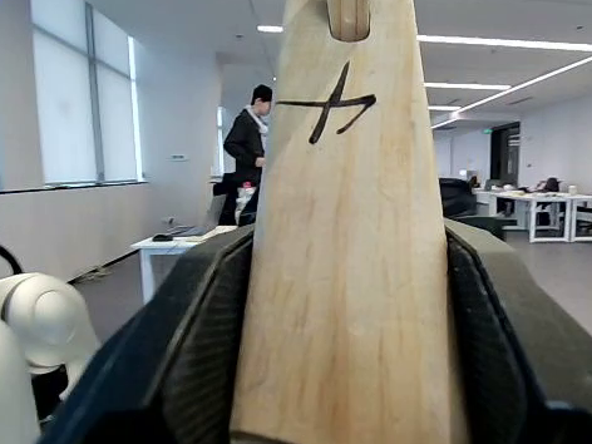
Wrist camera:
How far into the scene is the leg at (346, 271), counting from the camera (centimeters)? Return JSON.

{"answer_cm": 7.4}

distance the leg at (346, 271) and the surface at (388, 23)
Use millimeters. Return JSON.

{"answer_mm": 68}

